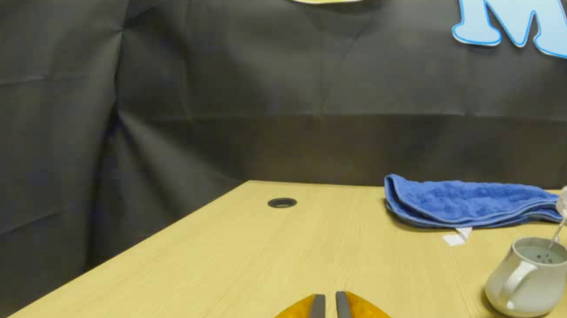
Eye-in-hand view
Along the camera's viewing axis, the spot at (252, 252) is 34.6 cm out.
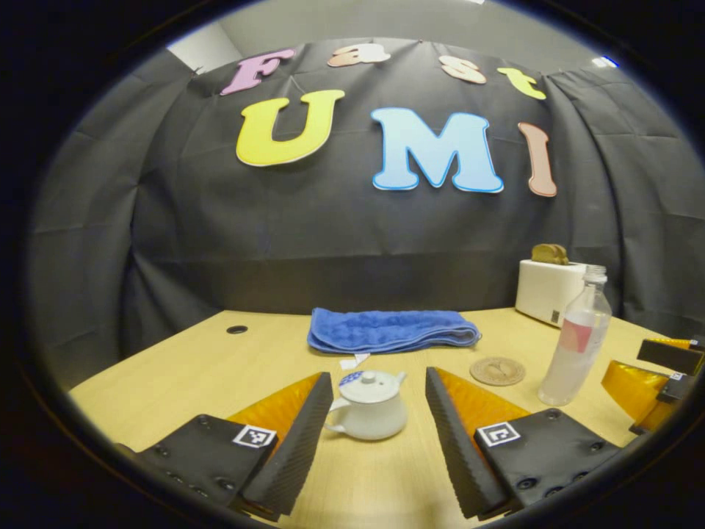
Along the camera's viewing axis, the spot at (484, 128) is 54.2 cm out.
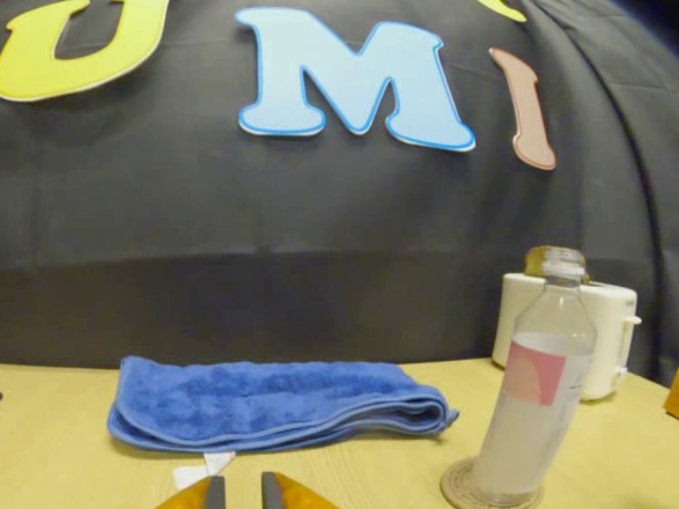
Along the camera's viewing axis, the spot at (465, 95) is 59.6 cm out.
